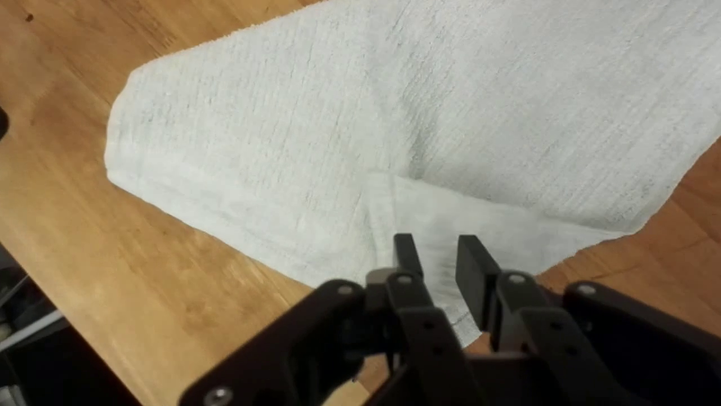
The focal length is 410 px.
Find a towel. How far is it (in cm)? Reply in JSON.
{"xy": [270, 124], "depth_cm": 29.3}
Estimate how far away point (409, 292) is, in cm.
12.0
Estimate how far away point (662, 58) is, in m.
0.243
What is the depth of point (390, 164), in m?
0.278
